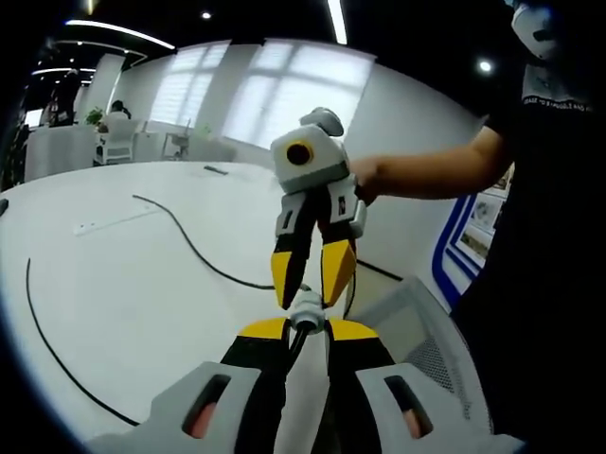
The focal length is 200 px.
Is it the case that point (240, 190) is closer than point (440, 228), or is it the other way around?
point (240, 190)

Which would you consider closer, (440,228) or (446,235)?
(446,235)

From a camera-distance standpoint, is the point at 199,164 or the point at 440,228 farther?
the point at 440,228

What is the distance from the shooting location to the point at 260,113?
7.955 feet

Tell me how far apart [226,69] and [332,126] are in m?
3.57

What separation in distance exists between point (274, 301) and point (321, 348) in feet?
0.42

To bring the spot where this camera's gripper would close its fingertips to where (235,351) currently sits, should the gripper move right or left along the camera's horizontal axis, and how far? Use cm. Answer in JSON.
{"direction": "left", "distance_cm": 3.4}

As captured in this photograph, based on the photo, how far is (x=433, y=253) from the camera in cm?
206.9

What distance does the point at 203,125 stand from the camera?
8.720 feet

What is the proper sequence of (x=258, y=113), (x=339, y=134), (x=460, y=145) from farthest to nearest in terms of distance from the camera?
(x=258, y=113)
(x=460, y=145)
(x=339, y=134)

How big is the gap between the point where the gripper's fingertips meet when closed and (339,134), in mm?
183

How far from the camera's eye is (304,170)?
0.20m

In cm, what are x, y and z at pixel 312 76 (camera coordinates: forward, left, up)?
(211.3, -8.5, 205.5)

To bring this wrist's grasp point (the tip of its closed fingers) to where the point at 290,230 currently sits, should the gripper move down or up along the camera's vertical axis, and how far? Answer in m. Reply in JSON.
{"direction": "up", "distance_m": 0.057}

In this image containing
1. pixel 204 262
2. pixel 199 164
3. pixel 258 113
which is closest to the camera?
pixel 204 262

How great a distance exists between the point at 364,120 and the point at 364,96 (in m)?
0.33

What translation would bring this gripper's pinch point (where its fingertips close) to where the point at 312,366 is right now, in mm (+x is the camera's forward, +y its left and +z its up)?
(137, -6, -151)

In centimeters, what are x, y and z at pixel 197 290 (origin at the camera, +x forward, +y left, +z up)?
(30.4, 19.3, -10.9)

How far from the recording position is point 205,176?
98.8 cm

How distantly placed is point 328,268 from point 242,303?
24.5cm

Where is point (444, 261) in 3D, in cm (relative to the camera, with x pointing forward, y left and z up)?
(173.7, -146.1, -34.5)

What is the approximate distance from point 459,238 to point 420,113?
154.3cm

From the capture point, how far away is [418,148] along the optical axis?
199.1 cm

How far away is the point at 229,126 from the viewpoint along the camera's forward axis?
2.57m

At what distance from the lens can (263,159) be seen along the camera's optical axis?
2.56 m

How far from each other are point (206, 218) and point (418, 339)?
1.982 ft

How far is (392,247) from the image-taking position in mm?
2369
